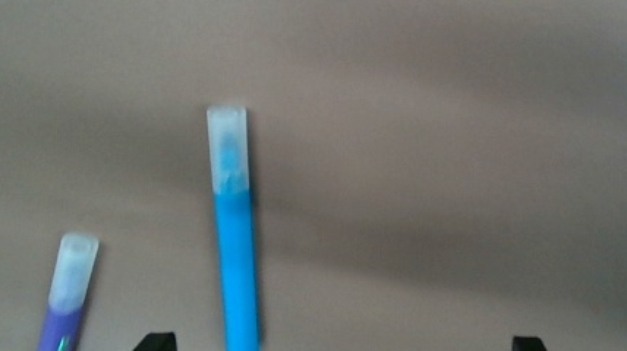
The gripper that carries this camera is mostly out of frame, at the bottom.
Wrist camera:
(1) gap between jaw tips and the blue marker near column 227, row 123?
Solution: 0.11 m
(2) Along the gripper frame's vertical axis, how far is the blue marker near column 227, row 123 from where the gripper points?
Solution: up: 0.06 m
